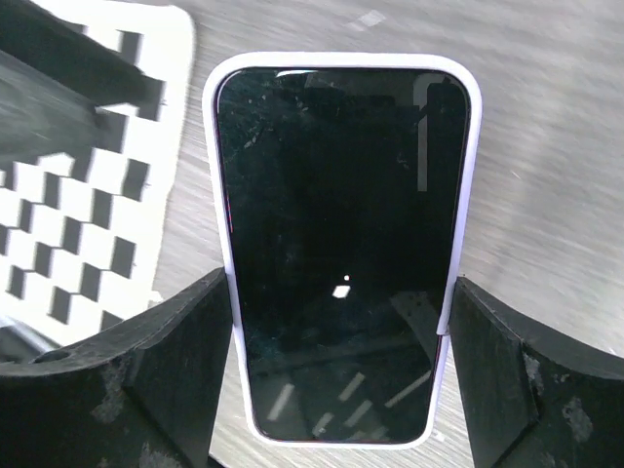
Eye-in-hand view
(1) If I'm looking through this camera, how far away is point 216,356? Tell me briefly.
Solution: From the lens, point 216,356 is about 5.0 inches away.
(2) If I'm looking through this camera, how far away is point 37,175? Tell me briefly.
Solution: From the lens, point 37,175 is about 18.1 inches away.
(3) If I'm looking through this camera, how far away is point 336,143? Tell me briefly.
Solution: From the lens, point 336,143 is about 4.6 inches away.
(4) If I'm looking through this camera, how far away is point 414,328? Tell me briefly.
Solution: From the lens, point 414,328 is about 5.4 inches away.
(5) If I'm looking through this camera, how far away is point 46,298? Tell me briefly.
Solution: From the lens, point 46,298 is about 18.2 inches away.
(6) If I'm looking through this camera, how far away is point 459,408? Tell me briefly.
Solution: From the lens, point 459,408 is about 10.7 inches away.
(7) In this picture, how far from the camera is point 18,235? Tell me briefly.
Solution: Judging by eye, point 18,235 is 18.8 inches from the camera.
